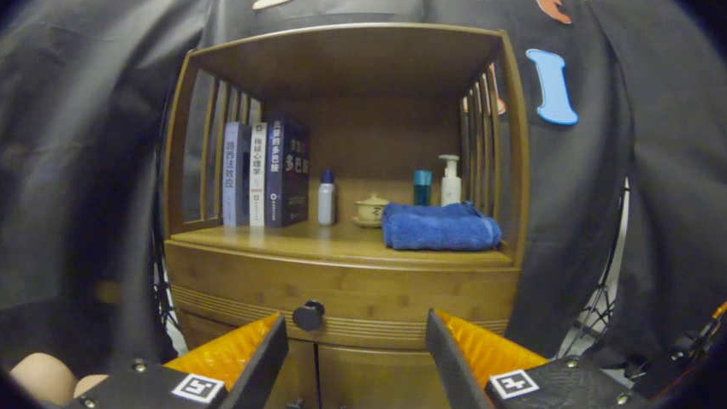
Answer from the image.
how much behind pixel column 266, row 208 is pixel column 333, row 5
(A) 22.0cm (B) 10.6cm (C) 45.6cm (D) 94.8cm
(B)
